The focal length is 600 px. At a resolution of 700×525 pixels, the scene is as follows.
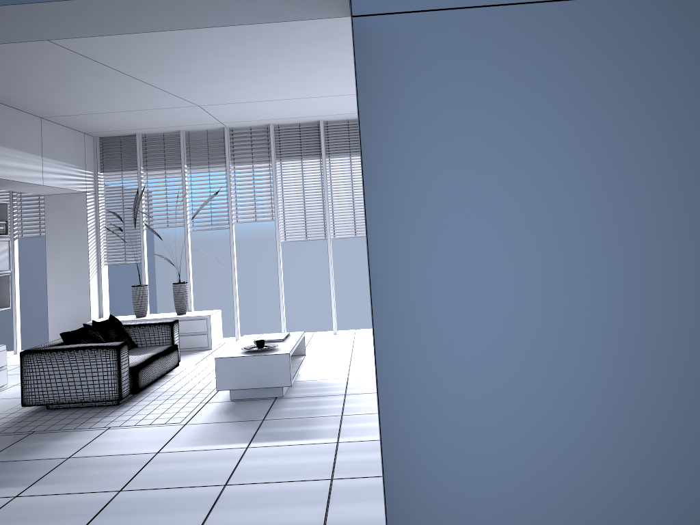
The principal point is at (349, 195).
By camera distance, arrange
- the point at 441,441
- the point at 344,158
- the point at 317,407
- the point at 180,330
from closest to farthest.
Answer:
1. the point at 441,441
2. the point at 317,407
3. the point at 180,330
4. the point at 344,158

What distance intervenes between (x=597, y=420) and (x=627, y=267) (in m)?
0.58

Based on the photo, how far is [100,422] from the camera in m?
4.82

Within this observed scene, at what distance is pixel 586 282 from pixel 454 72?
3.14 feet

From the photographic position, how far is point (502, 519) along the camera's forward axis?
2253 mm

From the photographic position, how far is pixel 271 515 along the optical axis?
2.99 meters

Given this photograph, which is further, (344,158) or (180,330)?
(344,158)

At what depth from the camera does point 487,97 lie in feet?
7.75

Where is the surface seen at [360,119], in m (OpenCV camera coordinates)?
(0.04, -0.30, 2.37)

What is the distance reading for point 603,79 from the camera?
7.72 ft

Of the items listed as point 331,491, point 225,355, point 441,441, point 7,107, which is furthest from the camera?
point 7,107

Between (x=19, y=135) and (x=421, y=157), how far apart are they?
610cm

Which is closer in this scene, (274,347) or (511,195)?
(511,195)

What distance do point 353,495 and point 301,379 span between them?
109 inches

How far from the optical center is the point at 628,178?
2324mm

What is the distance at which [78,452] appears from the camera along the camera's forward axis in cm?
413

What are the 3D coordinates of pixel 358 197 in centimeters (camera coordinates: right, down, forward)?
(12, 2, 867)

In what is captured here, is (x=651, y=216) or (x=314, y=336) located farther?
(x=314, y=336)

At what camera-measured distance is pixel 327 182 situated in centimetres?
860

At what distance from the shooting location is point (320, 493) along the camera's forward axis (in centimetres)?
321

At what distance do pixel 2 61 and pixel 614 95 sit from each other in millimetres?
4982

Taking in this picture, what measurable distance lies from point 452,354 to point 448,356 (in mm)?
18

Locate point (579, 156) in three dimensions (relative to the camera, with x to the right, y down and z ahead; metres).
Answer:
(0.89, -0.15, 2.34)
